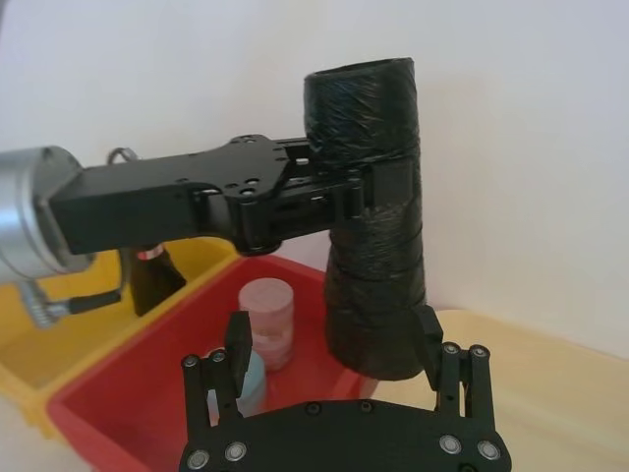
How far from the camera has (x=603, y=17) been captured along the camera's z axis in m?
0.223

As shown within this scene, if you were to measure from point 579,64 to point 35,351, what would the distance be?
20.75 inches

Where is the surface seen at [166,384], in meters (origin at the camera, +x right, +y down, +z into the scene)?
(-0.139, 0.139, 0.357)

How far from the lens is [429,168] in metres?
0.319

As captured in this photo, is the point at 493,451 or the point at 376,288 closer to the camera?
the point at 493,451

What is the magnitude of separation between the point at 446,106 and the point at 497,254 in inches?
5.08

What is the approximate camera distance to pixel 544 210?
0.290 metres

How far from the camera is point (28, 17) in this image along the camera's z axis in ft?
1.542

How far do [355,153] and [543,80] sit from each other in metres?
0.185

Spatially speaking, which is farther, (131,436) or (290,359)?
(290,359)

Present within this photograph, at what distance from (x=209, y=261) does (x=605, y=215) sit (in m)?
0.388

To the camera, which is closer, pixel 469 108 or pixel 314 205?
pixel 314 205

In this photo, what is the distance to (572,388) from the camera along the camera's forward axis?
33.0 cm

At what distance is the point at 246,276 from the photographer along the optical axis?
0.432m

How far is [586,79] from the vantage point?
245mm

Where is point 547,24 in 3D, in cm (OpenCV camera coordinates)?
(14.4, -13.2, 23.8)

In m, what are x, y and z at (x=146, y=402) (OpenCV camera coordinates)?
(-0.150, 0.148, 0.340)

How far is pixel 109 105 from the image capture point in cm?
47.7

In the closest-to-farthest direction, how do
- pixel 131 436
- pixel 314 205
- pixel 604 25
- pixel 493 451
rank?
pixel 493 451 → pixel 314 205 → pixel 604 25 → pixel 131 436

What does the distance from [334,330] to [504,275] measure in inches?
7.63

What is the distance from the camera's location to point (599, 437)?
0.328 meters

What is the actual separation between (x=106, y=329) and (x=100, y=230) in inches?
12.63

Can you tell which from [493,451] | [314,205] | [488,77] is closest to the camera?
[493,451]
